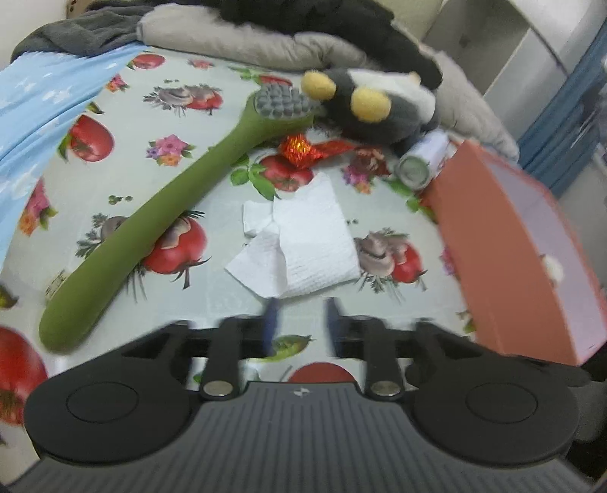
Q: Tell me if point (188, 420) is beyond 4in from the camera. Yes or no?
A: no
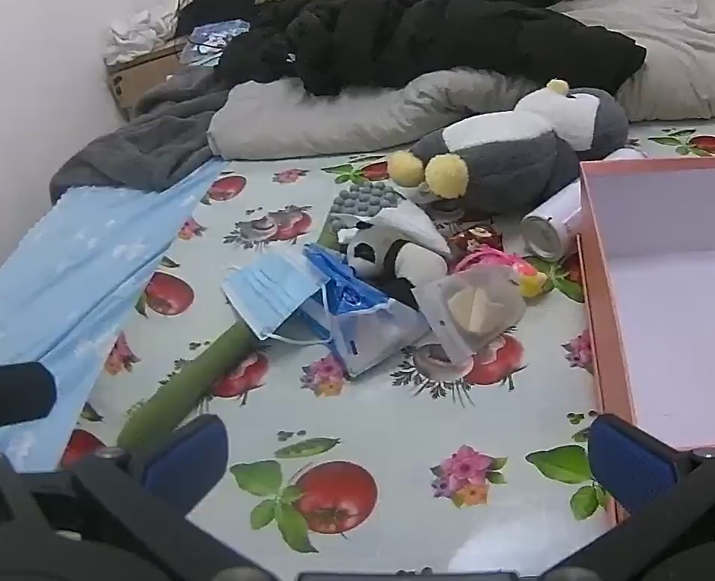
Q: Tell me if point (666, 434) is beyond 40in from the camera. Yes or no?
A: no
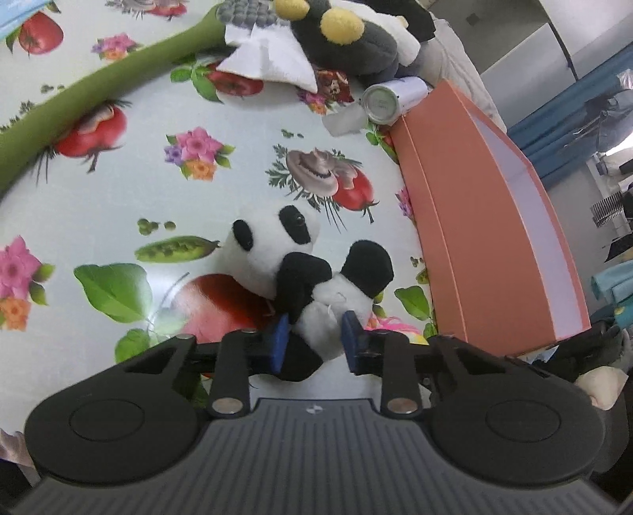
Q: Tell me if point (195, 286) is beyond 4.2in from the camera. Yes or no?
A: yes
